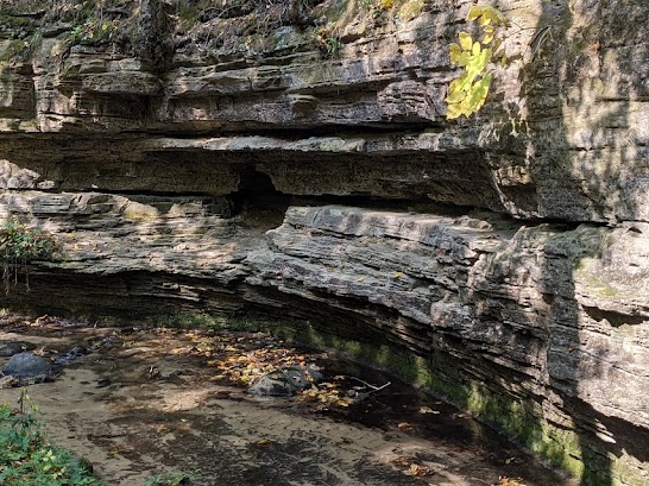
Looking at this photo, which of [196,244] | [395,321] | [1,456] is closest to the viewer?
[1,456]

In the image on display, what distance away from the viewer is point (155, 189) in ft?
42.6

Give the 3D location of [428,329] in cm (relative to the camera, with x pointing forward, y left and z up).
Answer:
(863, -125, -104)

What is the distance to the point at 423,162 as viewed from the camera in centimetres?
909

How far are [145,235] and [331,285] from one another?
4232mm

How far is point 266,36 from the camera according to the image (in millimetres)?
10514

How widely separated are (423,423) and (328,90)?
14.9 ft

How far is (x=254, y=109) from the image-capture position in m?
10.7

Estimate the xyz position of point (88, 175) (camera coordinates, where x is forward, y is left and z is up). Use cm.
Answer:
(1324, 459, 132)

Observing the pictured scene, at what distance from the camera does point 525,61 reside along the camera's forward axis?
7157 mm

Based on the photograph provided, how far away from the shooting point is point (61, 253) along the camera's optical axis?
12219mm

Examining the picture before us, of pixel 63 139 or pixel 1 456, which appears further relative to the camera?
pixel 63 139

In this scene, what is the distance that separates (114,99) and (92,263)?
9.51 feet

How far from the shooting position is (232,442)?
7.37 m

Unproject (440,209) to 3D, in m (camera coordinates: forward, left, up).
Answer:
(9.45, -1.54, 0.46)

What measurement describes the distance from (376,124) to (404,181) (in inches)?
35.4

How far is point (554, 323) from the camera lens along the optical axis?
680 centimetres

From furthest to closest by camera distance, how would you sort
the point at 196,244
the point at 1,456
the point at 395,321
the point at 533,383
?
the point at 196,244, the point at 395,321, the point at 533,383, the point at 1,456

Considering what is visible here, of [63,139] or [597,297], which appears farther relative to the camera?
[63,139]

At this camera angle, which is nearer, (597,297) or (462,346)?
(597,297)

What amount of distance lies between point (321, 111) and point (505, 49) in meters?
3.22

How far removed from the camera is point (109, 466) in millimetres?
6598

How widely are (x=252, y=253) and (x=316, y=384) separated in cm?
282
